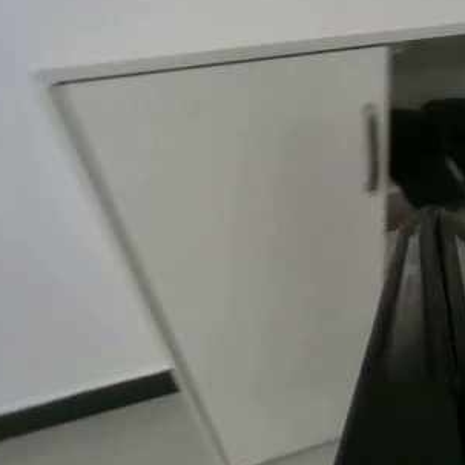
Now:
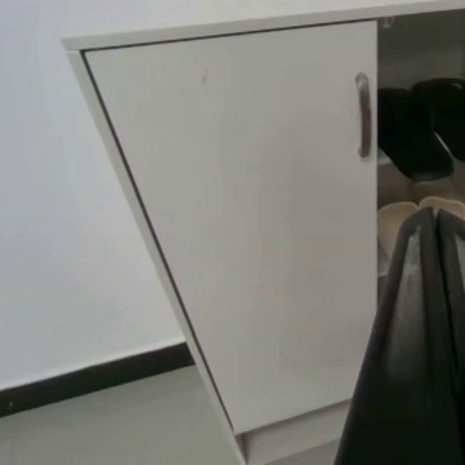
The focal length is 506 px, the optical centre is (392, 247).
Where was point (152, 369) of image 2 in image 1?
[147, 394]
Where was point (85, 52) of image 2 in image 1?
[61, 85]
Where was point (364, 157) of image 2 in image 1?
[371, 191]
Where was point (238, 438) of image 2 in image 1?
out of view
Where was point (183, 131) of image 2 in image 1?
[172, 166]
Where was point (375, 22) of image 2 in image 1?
[384, 47]
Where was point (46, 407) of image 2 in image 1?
[36, 434]
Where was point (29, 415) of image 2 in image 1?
[18, 442]
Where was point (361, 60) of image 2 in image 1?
[368, 89]
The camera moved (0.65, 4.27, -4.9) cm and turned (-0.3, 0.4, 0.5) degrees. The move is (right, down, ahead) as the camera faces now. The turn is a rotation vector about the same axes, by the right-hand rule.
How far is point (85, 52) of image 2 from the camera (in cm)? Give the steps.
Match in image 1: (61, 85)
Lens distortion: small
With the camera's turn undone = (61, 85) rotated by (0.3, -0.4, -0.5) degrees = (54, 84)
Disparity in y = 84 - 52 = 32 px
Pixels from centre = 84 - 247 = -163 px
Depth = (focal length × move down - pixels from centre × move ahead) / disparity = (506 × 4.27 - (-163) × (-4.9)) / 32 = (2160.62 - 798.7) / 32 = 1361.92 / 32 = 42.6 cm
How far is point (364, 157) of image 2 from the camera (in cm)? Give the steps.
Match in image 1: (371, 191)
Lens distortion: small
With the camera's turn undone = (371, 191) rotated by (0.3, -0.4, -0.5) degrees = (367, 188)
Disparity in y = 188 - 157 = 31 px
Pixels from centre = 188 - 247 = -59 px
Depth = (focal length × move down - pixels from centre × move ahead) / disparity = (506 × 4.27 - (-59) × (-4.9)) / 31 = (2160.62 - 289.1) / 31 = 1871.52 / 31 = 60.4 cm
